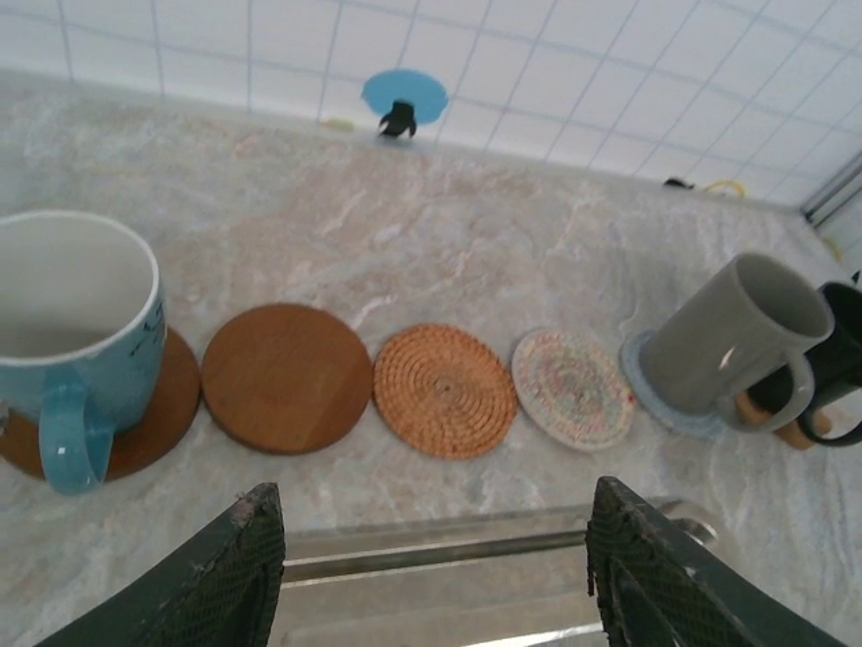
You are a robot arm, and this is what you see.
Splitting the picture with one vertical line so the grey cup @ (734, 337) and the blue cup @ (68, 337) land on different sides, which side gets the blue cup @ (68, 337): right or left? left
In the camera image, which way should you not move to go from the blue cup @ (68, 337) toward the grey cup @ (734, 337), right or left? left
